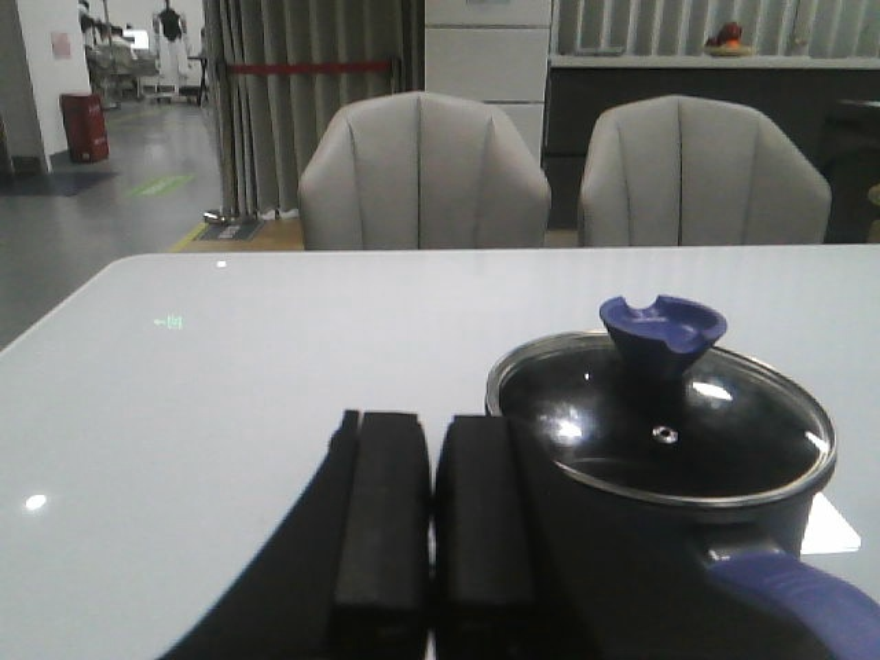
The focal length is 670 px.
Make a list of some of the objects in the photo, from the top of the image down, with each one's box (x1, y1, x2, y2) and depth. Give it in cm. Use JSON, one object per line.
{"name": "beige upholstered chair", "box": [300, 92, 550, 250], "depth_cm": 138.9}
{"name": "beige upholstered chair", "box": [579, 96, 830, 246], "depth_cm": 138.0}
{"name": "black cooking pot", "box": [487, 296, 880, 660], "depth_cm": 33.7}
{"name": "blue pot lid knob", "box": [600, 296, 727, 381], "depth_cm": 31.6}

